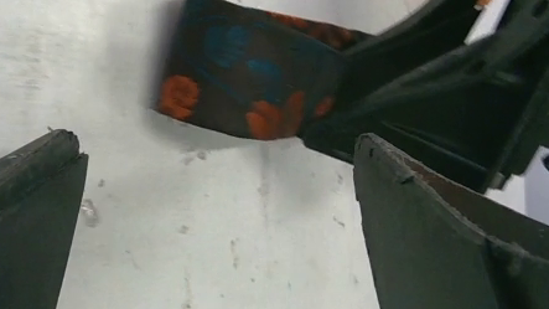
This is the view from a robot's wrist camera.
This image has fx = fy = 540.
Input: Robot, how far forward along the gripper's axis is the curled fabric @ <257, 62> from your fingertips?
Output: 6.4 centimetres
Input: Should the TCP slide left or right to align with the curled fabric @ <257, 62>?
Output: right
